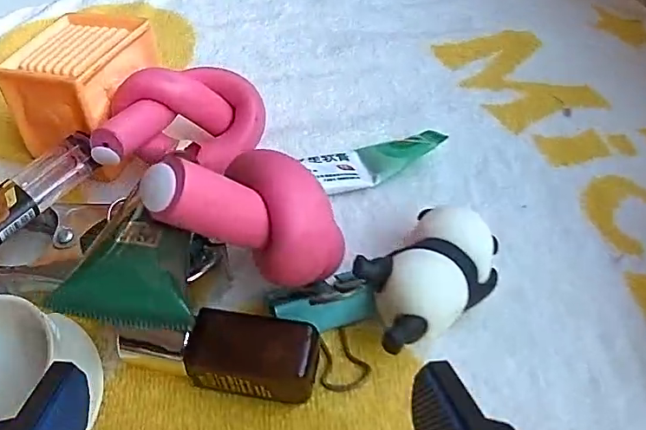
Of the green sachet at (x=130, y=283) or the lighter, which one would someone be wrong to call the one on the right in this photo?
the lighter
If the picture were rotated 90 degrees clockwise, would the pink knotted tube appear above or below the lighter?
below
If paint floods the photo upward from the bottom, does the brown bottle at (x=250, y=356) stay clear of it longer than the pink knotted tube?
no
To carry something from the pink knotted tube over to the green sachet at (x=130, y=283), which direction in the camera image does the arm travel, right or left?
left
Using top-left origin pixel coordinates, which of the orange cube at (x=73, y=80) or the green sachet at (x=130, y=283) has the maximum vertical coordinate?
the green sachet
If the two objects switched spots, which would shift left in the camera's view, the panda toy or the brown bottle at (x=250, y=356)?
the panda toy
